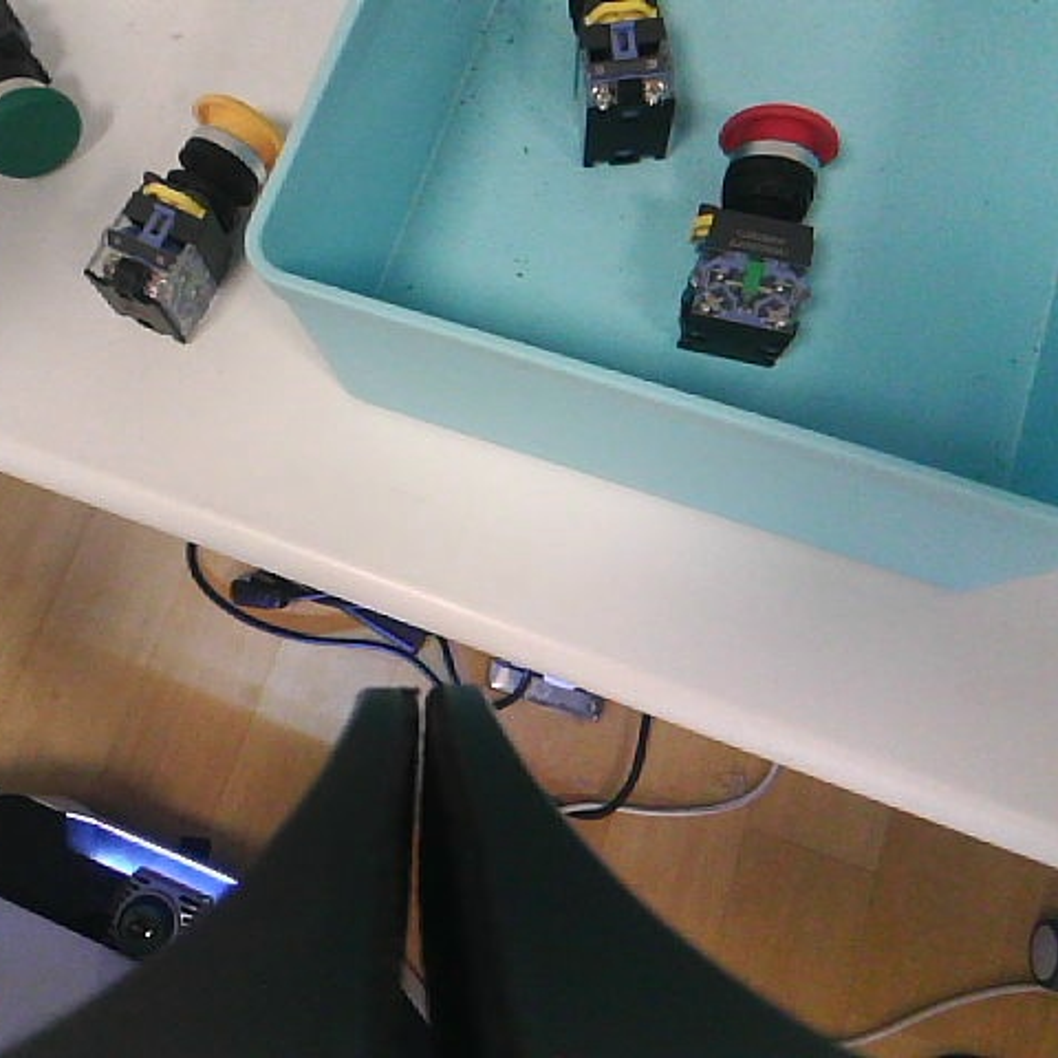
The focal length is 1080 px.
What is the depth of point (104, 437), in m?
0.38
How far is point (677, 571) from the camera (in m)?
0.36
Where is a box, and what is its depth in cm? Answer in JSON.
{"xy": [486, 285], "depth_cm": 38.2}
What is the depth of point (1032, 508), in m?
0.25
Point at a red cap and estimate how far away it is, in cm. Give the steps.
Pixel: (785, 122)
Edges: (725, 124), (839, 137)
Size in the image = sqrt((839 - 725)^2 + (137 - 124)^2) = 115 px
Real size ≈ 3.6 cm
Depth = focal length * real size / size in the image = 1080 * 3.6 / 115 = 33.8 cm
